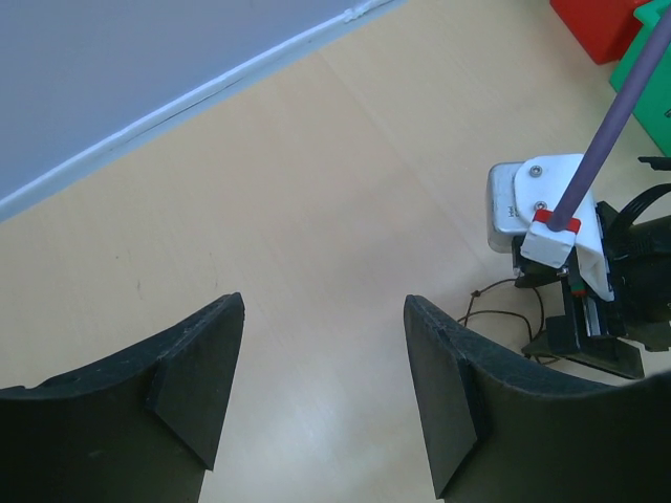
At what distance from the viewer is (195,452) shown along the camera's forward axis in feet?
0.337

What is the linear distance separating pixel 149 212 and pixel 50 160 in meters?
0.145

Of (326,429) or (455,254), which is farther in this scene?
(455,254)

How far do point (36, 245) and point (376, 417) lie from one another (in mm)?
389

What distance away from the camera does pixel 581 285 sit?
210 millimetres

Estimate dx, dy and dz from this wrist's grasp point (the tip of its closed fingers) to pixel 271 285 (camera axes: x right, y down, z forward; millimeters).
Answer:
(-56, 9, 227)

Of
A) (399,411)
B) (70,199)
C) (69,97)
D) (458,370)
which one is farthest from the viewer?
(70,199)

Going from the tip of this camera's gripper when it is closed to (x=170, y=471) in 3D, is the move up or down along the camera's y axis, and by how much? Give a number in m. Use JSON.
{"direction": "down", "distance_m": 0.030}

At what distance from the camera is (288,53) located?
1.580ft

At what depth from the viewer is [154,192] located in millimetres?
429

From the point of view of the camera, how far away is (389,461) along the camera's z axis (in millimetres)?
313

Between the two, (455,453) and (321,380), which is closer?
(455,453)

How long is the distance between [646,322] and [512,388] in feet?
0.634

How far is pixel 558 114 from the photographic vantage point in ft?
1.309

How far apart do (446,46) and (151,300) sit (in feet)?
1.333

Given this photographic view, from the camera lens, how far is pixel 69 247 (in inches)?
16.54

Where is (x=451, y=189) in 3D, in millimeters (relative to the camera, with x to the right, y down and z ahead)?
(106, -64, 386)

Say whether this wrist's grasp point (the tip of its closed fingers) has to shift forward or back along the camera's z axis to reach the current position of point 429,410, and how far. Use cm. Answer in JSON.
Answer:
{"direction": "back", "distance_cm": 3.5}

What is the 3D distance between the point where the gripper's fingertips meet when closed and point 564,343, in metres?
0.145

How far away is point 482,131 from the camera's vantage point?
1.322ft

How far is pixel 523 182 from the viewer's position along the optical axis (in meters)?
0.195

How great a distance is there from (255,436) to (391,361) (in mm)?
127

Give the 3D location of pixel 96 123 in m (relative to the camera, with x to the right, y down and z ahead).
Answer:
(-0.266, -0.148, 0.447)

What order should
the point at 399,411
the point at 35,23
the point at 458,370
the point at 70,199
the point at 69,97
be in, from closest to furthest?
1. the point at 458,370
2. the point at 399,411
3. the point at 35,23
4. the point at 69,97
5. the point at 70,199

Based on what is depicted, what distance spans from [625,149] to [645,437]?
1.408 ft

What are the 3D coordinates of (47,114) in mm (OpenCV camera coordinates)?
(-297, -146, 414)
